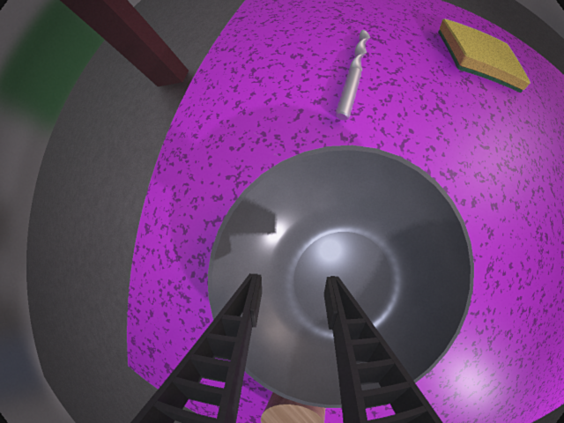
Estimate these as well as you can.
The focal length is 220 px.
Query: Find the distance between the cylinder located at [291, 411] and the camera. Give it in cm.
Result: 9.5 cm
Query: For this image, is the bowl located at [355, 240] less than 7.1 cm away from the camera?
Result: no
Query: Camera-to-spot at pixel [392, 290] range (cm)?
Result: 12.3 cm
Query: Would you say the spot at pixel [363, 108] lies more than 10 cm from where the camera is?
Result: yes
Query: What distance separates the bowl located at [355, 240] from the cylinder located at [291, 411] (cm)?
Result: 12.3 cm
